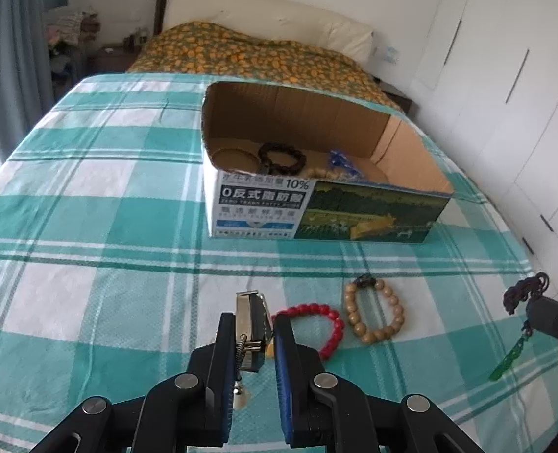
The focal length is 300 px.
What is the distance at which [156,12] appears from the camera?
1.739 metres

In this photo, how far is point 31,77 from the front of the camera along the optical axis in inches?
43.90

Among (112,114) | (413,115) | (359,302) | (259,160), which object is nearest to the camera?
(359,302)

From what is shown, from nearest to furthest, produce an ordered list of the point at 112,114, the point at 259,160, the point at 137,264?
the point at 137,264, the point at 259,160, the point at 112,114

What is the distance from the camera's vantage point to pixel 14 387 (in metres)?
0.134

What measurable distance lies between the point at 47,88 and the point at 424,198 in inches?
79.67

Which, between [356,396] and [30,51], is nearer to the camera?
[356,396]

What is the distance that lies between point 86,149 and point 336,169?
363mm

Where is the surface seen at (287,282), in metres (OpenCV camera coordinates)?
(0.008, 0.051, 0.278)

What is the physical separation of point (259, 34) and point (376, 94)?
0.960 m

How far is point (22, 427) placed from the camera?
0.116 m

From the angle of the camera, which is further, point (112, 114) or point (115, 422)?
point (112, 114)

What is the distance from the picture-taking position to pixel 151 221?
0.945 ft

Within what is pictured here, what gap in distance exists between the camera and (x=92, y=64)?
1.763 meters

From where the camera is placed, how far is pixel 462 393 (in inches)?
8.83

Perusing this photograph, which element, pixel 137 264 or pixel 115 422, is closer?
pixel 115 422

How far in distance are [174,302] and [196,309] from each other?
1.9 cm

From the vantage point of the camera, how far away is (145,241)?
10.58 inches

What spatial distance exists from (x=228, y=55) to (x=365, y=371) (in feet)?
6.597

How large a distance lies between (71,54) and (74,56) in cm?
3.6

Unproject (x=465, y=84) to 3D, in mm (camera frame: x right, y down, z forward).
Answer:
(1552, -1181, 1942)

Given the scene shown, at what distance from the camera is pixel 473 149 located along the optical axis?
1962 mm

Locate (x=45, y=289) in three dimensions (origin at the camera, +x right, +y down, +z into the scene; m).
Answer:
(-0.201, 0.052, 0.201)
